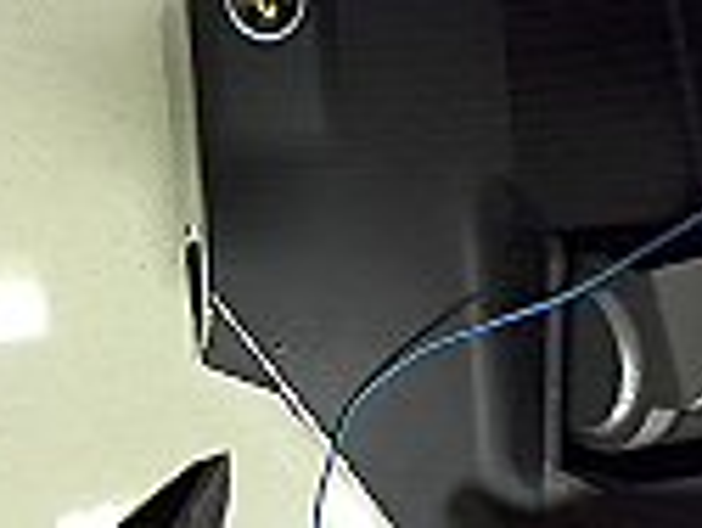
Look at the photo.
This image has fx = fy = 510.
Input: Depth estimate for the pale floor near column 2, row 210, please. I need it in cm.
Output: Maybe 55.4 cm.
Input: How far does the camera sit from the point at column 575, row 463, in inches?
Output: Roughly 15.5 in.
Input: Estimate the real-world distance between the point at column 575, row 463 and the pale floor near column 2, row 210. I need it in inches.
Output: roughly 24.6 in
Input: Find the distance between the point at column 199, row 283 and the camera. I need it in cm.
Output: Roughly 37.1 cm.
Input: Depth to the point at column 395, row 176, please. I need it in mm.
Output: Close to 370 mm.
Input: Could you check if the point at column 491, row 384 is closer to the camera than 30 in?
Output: Yes.
